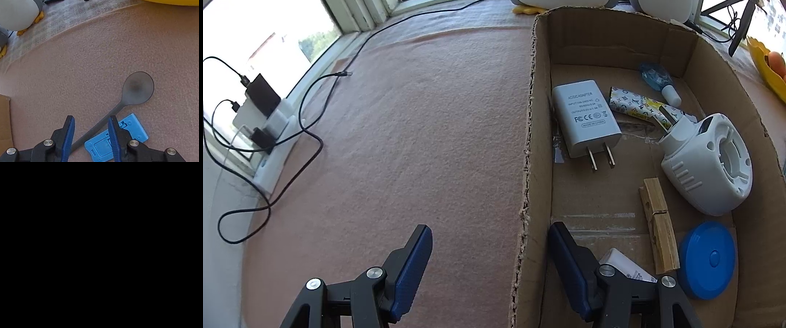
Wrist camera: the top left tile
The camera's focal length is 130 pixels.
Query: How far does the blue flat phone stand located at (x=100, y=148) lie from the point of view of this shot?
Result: Roughly 0.143m
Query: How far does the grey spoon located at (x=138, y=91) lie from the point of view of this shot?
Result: Roughly 0.148m
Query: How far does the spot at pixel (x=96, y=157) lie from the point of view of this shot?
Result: Roughly 0.142m
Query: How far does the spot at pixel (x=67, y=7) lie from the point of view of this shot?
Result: Roughly 0.240m
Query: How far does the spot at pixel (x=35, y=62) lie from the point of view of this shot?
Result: Roughly 0.229m
